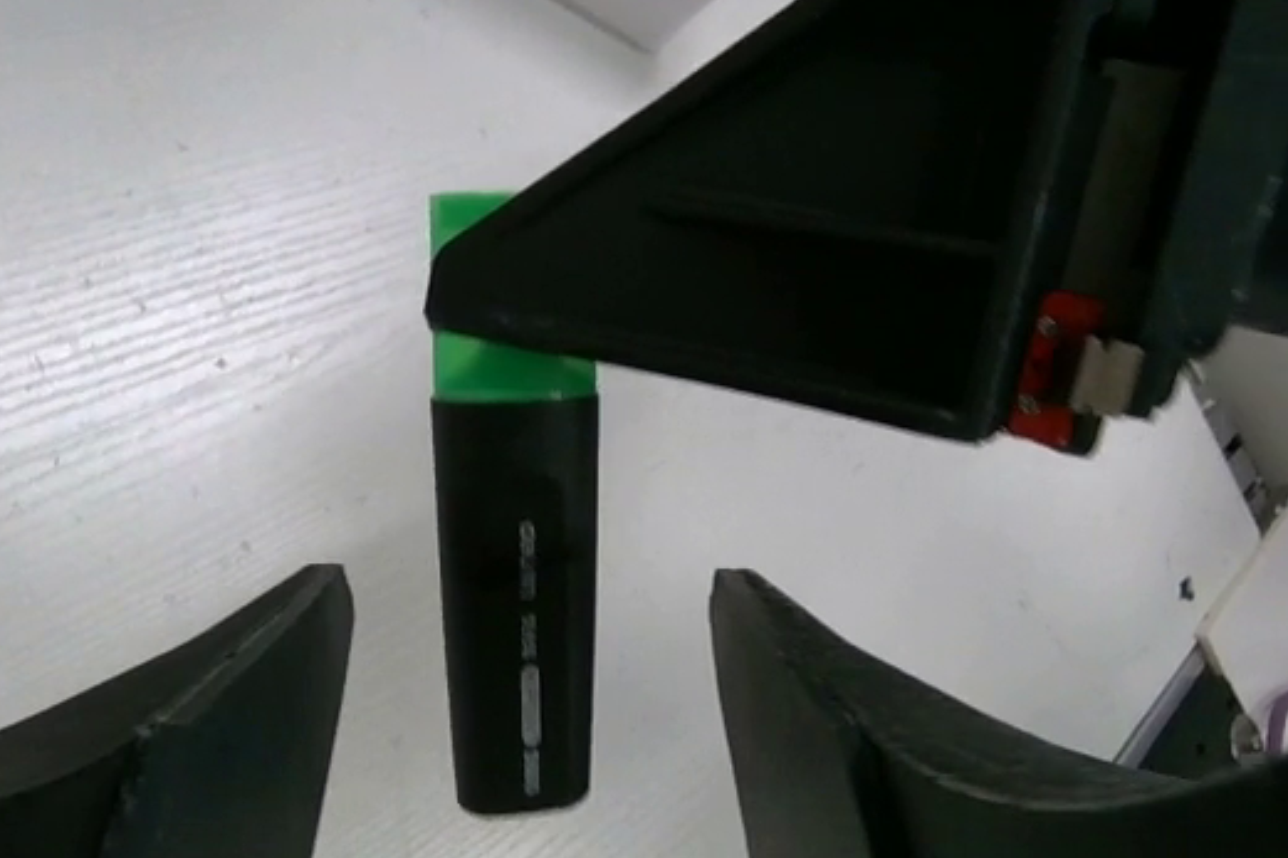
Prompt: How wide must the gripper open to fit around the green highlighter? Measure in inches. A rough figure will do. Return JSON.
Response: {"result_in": 1}

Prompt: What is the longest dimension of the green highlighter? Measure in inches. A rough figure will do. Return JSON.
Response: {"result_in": 3}

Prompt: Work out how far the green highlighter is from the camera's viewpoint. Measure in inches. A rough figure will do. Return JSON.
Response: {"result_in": 6}

